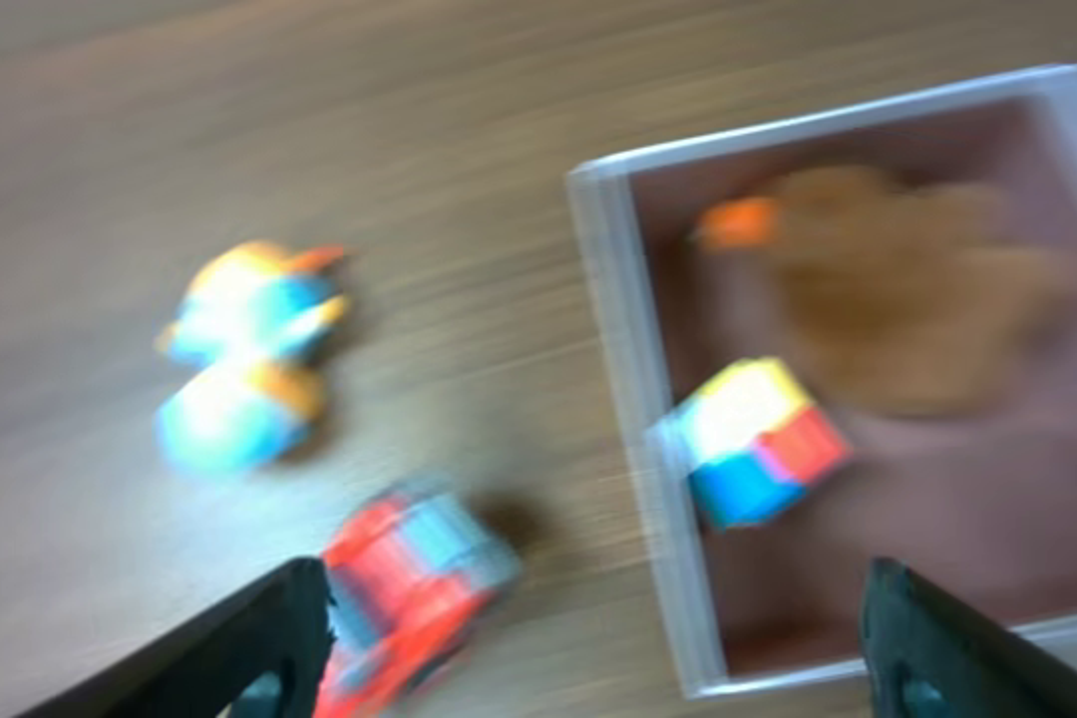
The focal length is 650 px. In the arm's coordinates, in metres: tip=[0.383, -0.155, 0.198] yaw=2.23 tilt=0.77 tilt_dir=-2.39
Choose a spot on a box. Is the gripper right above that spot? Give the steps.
Box: at (1052, 505)
Where the gripper would land: (637, 575)
Offset right in the image ≈ 0.182 m
Offset up in the image ≈ 0.029 m
Image right, in the arm's axes = (cos(yaw), sin(yaw)) = (cos(2.23), sin(2.23)) = (-0.612, 0.790)
Image up, in the arm's axes = (-sin(yaw), cos(yaw)) = (-0.790, -0.612)
Move = offset right * image right + offset up * image up = 0.182 * (-0.612, 0.790) + 0.029 * (-0.790, -0.612) = (-0.134, 0.126) m
New position = tip + move = (0.383, -0.155) + (-0.134, 0.126) = (0.249, -0.029) m
Distance to move = sqrt((-0.134)^2 + 0.126^2) = 0.184 m
Lined up (within 0.02 m)? 0.184 >= 0.02, so no
